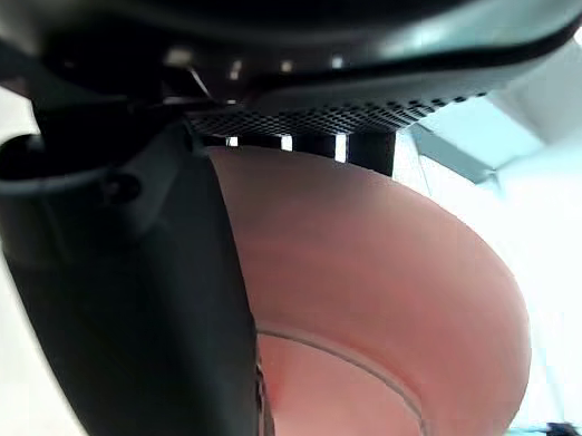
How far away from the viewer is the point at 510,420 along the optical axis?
11.0 centimetres

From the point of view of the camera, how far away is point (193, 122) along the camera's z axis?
72 mm

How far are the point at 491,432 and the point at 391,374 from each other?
0.162 ft

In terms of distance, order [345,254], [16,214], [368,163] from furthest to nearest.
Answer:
[368,163], [345,254], [16,214]

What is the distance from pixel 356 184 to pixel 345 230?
0.014 meters

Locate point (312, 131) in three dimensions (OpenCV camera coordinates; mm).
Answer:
(6, -23, 93)

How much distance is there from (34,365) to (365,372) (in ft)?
2.502

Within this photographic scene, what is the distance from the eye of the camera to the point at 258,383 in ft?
0.258

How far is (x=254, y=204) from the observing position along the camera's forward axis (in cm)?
8.3

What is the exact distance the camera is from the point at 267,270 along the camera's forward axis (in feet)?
0.260

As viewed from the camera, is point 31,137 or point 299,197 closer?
point 31,137

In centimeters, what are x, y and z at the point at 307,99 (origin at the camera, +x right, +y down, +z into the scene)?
(0.3, -2.0, 5.9)

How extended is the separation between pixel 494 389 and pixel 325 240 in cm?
6.8

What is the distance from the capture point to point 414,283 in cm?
8.3

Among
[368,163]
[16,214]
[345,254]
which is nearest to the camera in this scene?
[16,214]

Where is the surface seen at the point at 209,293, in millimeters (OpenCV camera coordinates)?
(-14, 13, 56)

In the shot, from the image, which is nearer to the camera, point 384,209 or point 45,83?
point 45,83

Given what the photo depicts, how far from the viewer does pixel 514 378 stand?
100 millimetres

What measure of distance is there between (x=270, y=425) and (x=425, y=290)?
56 mm

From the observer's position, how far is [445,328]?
87 mm

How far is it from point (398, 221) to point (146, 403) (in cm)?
6.6

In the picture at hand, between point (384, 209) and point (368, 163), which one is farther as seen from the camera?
point (368, 163)

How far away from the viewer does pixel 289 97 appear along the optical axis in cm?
5.7
